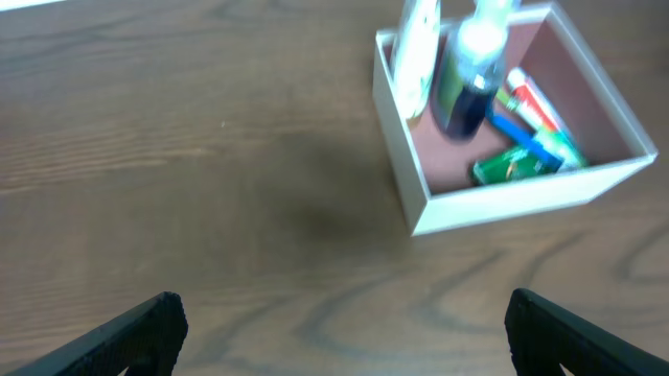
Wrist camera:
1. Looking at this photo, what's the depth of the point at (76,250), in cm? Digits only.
36.7
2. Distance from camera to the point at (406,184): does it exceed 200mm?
yes
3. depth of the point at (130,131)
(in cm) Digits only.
42.9
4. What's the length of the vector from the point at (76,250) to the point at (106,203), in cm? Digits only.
5.8
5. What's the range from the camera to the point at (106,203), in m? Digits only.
0.388
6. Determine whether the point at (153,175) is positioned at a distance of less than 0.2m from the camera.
no
